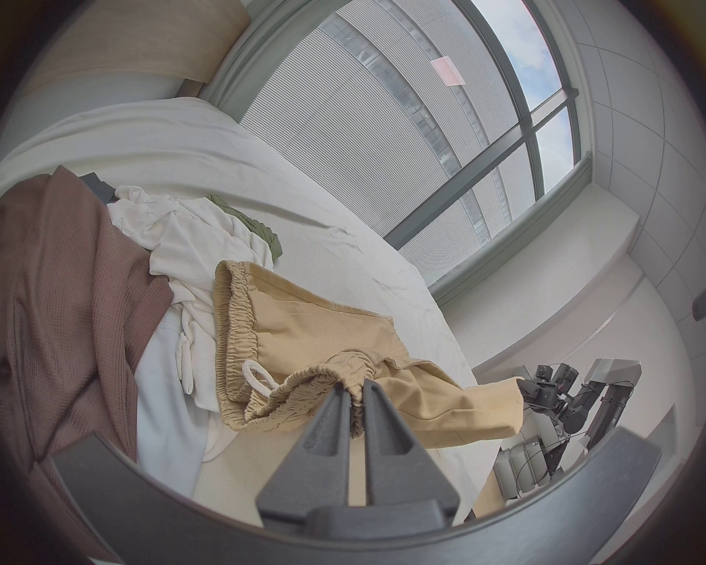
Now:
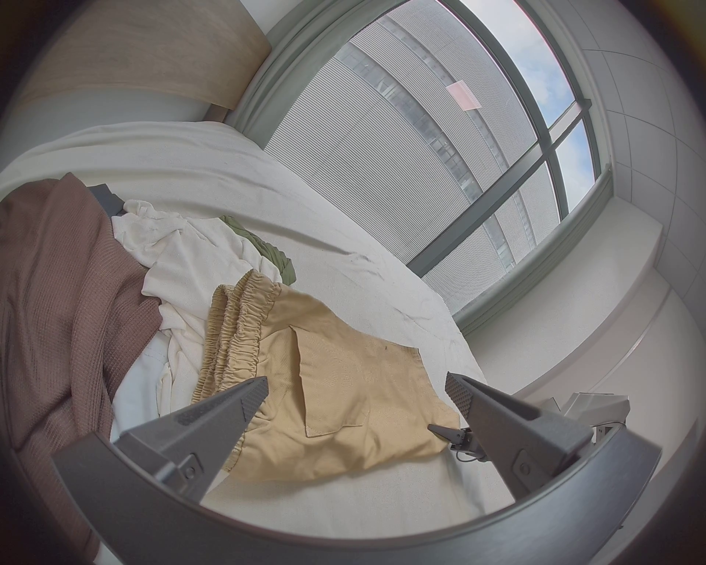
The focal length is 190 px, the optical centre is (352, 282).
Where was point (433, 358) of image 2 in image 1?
[409, 325]
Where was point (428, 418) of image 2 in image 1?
[406, 374]
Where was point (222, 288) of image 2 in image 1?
[223, 263]
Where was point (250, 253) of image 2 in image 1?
[240, 230]
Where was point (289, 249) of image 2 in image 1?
[273, 224]
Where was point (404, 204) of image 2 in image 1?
[382, 178]
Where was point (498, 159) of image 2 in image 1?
[479, 136]
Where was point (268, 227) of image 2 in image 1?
[252, 203]
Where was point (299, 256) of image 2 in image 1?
[283, 231]
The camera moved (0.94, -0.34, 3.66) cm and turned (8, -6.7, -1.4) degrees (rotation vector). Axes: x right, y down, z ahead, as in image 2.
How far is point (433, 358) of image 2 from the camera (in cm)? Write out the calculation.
In image 1: (409, 325)
Lens distortion: too large to triangulate
Depth by eye ≈ 56.7 cm
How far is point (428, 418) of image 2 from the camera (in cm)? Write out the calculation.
In image 1: (406, 374)
Lens distortion: too large to triangulate
Depth by eye ≈ 31.4 cm
